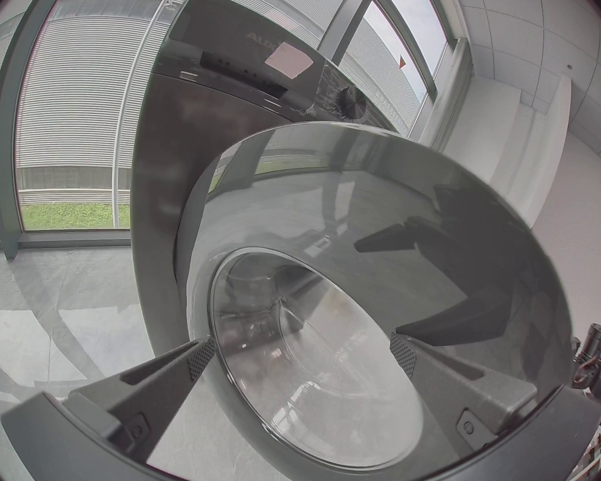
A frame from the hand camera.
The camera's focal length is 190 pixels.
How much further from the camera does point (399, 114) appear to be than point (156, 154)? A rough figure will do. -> Around 1.28m, I think.
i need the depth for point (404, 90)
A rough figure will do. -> Estimated at 1.32m.
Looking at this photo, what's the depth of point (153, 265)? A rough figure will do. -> About 0.25m.
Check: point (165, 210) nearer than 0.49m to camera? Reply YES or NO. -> YES.
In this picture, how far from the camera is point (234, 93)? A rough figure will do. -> Around 0.19m.
